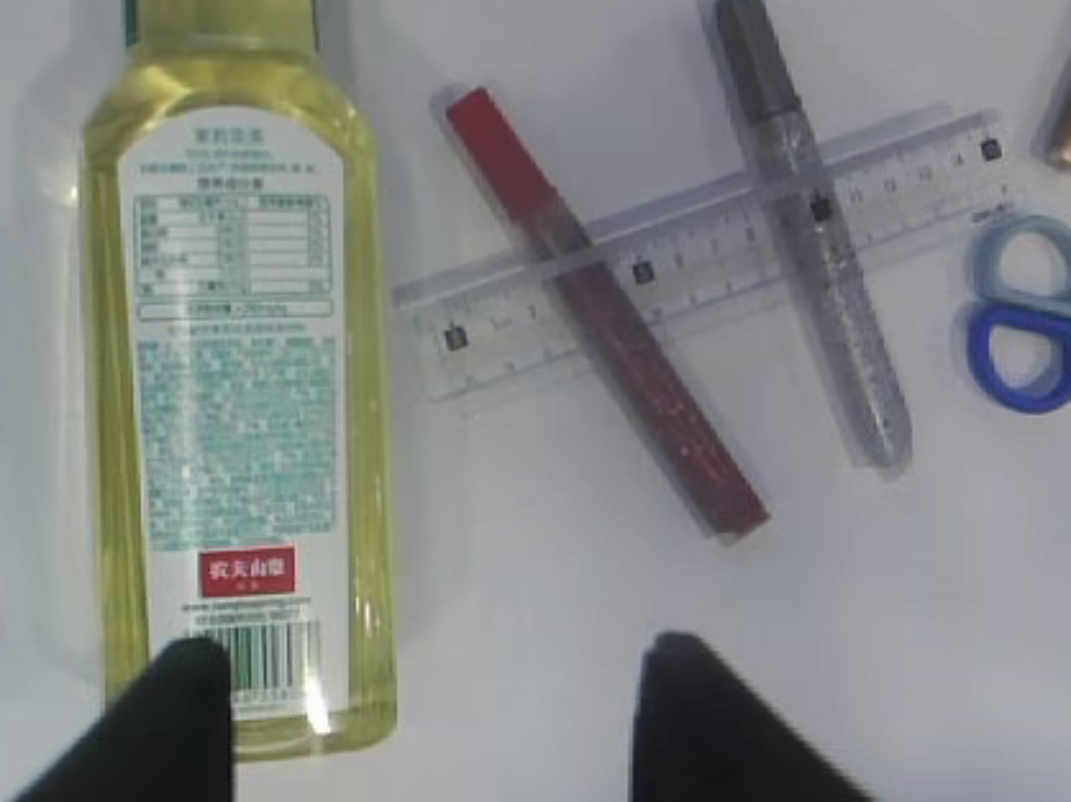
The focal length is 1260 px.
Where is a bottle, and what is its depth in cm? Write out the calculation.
Pixel: (234, 272)
Edges: (88, 292), (380, 282)
Apparent size = √((380 − 88)² + (292 − 282)²) = 292 px
Physical size ≈ 5.8 cm
Distance = focal length × physical size / apparent size = 1260 × 5.8 / 292 = 25.0 cm
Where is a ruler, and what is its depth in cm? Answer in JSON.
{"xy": [695, 254], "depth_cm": 31.5}
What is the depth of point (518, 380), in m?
0.317
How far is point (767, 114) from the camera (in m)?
0.323
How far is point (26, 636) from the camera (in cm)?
29.4
